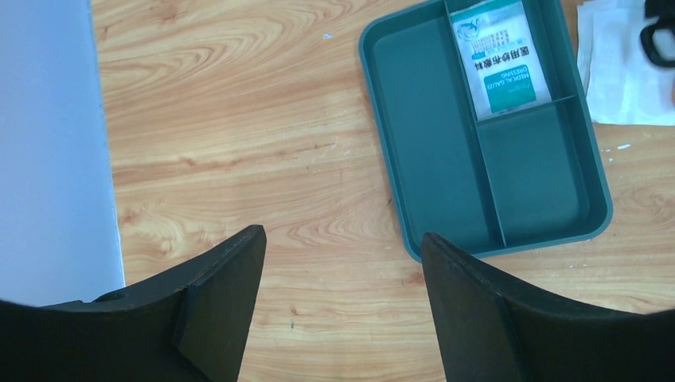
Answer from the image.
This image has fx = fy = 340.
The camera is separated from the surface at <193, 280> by 3.4 inches.
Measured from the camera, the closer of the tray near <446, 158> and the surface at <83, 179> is the tray near <446, 158>.
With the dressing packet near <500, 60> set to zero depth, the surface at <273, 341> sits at 2.8 inches.
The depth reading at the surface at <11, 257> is 13.7 inches.
